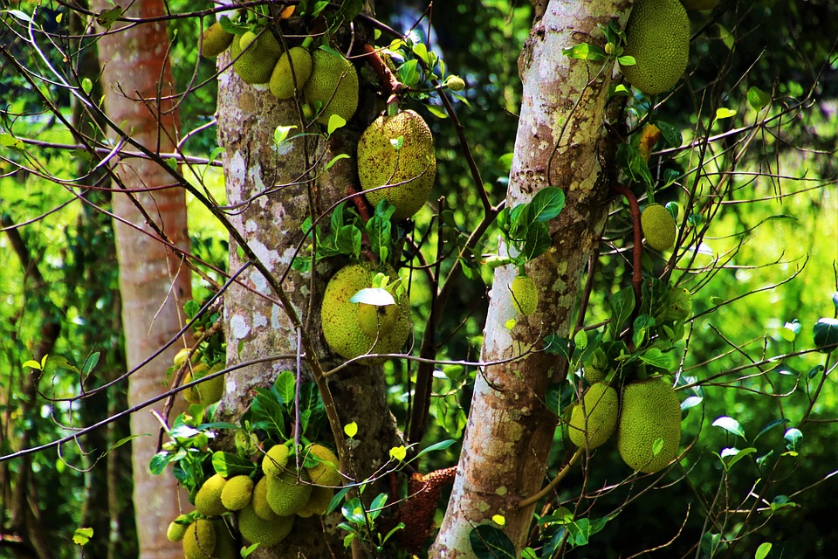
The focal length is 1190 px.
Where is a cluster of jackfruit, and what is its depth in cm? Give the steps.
Location: (630, 422)
Endpoints: (571, 411), (680, 431)
Apparent size = √((680 − 571)² + (431 − 411)²) = 111 px
True size ≈ 31.3 cm
Depth = focal length × true size / apparent size = 1190 × 31.3 / 111 = 335.6 cm
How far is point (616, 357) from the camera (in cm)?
340.8
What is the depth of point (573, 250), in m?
3.45
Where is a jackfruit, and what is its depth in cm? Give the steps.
Location: (397, 162)
Endpoints: (394, 115), (401, 218)
Apparent size = √((401 − 394)² + (218 − 115)²) = 103 px
True size ≈ 32.7 cm
Depth = focal length × true size / apparent size = 1190 × 32.7 / 103 = 377.8 cm
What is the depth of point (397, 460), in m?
4.07
